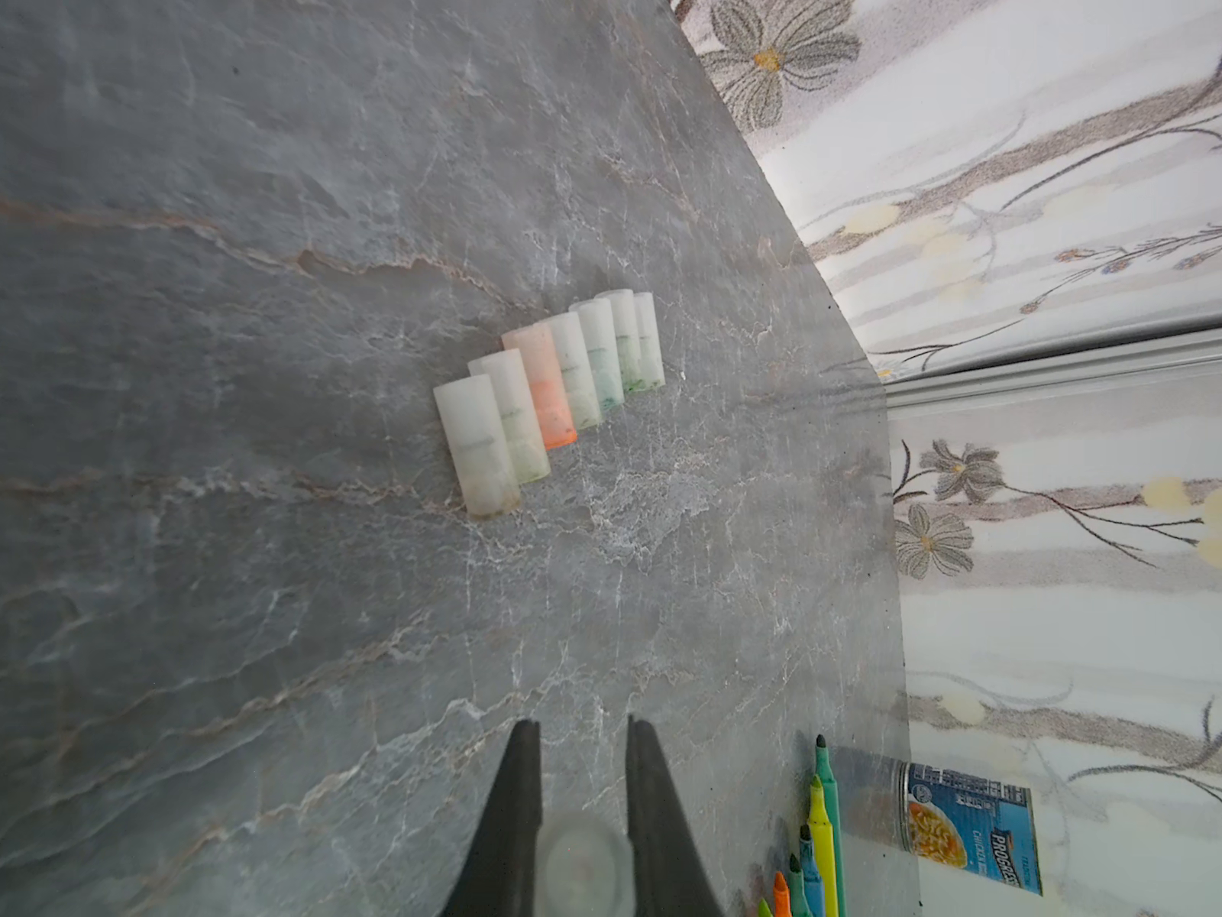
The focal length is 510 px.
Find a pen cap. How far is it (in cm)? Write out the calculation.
Pixel: (465, 399)
Opposite edges: (460, 379), (498, 513)
Apparent span = √((498 − 460)² + (513 − 379)²) = 139 px
Actual span ≈ 3.5 cm
Depth = focal length × actual span / apparent span = 510 × 3.5 / 139 = 12.8 cm
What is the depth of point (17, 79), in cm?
8.3
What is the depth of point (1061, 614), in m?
0.64
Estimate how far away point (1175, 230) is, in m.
0.48
